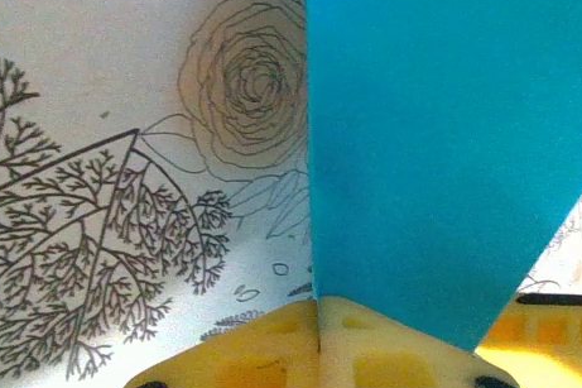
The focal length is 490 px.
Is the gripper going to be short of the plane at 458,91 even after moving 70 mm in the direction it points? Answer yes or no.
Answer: no
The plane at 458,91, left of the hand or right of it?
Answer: right
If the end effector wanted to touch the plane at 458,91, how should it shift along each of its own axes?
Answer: right: 29 mm / up: 37 mm / forward: 27 mm
